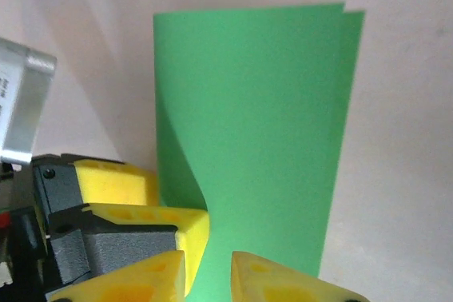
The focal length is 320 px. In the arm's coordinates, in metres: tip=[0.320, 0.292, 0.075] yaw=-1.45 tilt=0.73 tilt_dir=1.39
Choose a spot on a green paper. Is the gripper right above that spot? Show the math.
Green paper: pixel (254, 83)
Spot straight below the gripper: (299, 200)
Gap right in the image: about -0.025 m
Gap up in the image: about 0.050 m
Image right, in the arm's axes = (cos(yaw), sin(yaw)) = (cos(-1.45), sin(-1.45)) = (0.121, -0.993)
Image up, in the arm's axes = (-sin(yaw), cos(yaw)) = (0.993, 0.121)
Move = gap right * image right + gap up * image up = -0.025 * (0.121, -0.993) + 0.050 * (0.993, 0.121) = (0.047, 0.031) m
Target = tip + move = (0.320, 0.292) + (0.047, 0.031) = (0.367, 0.323) m
Distance to move = sqrt(0.047^2 + 0.031^2) = 0.056 m
Lined up (within 0.02 m)? 0.056 >= 0.02, so no
